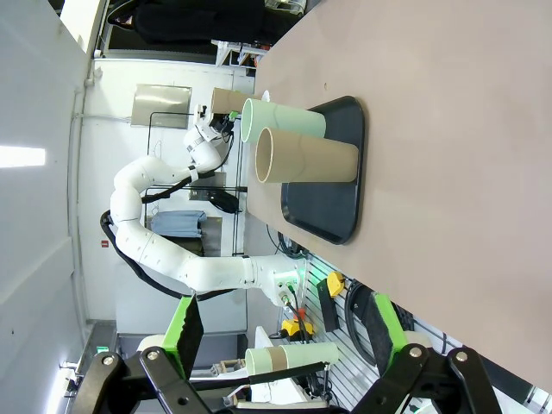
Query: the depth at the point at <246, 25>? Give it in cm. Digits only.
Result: 202.3
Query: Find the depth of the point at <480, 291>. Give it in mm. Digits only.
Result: 276
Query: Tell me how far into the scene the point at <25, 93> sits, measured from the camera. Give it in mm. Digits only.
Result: 1992
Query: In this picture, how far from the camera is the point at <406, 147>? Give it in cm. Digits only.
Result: 39.4
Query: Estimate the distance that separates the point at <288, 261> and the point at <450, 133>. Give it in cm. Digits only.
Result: 78.2
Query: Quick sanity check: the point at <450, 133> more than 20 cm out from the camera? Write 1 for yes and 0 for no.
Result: 1
